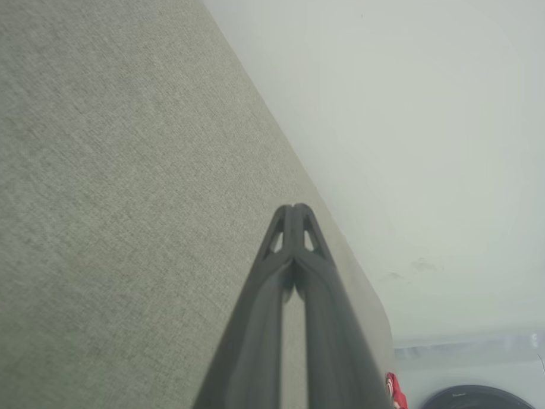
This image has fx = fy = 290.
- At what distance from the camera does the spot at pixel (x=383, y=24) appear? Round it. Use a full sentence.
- Judging by eye, the spot at pixel (x=383, y=24) is 0.49 metres from the camera.
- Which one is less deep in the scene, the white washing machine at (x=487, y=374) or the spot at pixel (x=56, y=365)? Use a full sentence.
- Out of the white washing machine at (x=487, y=374) and the spot at pixel (x=56, y=365), closest to the camera is the spot at pixel (x=56, y=365).
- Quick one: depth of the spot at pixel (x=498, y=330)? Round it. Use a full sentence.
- Looking through the camera, the spot at pixel (x=498, y=330) is about 1.04 metres away.
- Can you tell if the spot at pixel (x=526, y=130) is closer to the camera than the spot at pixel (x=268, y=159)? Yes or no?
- no
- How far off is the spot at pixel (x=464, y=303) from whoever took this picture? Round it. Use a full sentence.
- The spot at pixel (x=464, y=303) lies at roughly 0.96 metres from the camera.
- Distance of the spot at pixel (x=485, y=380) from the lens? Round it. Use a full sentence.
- The camera depth at the spot at pixel (x=485, y=380) is 1.02 metres.
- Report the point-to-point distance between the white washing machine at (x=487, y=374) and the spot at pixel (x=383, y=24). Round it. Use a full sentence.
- Measured in 3D, the distance from the white washing machine at (x=487, y=374) to the spot at pixel (x=383, y=24) is 1.27 metres.
